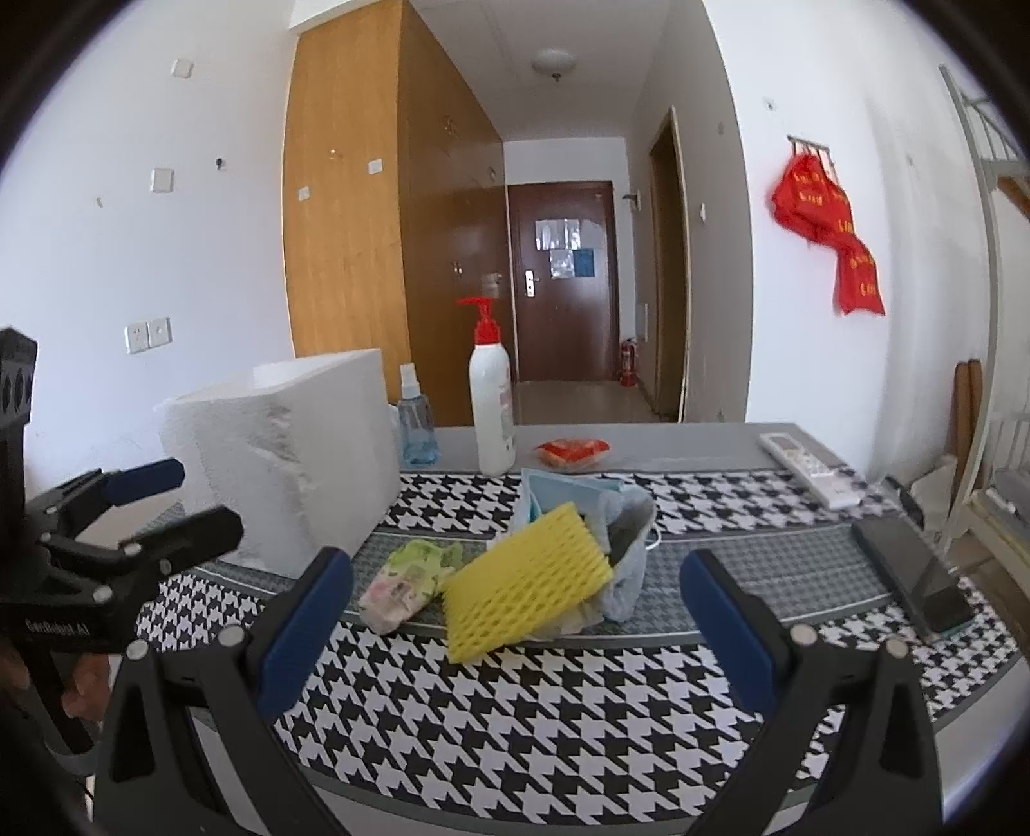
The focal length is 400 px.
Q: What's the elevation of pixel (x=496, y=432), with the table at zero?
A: roughly 2.2 inches
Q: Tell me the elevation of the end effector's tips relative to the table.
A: roughly 4.8 inches
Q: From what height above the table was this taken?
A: roughly 8.0 inches
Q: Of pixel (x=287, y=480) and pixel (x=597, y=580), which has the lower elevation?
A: pixel (x=597, y=580)
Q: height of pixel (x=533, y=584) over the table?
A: roughly 1.7 inches
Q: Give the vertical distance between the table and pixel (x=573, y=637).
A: roughly 0.0 inches
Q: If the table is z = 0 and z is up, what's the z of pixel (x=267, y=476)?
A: roughly 4.0 inches
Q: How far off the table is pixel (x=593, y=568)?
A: roughly 2.2 inches
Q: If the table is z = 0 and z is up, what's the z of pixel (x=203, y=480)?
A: roughly 3.7 inches
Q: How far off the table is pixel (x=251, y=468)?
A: roughly 4.2 inches
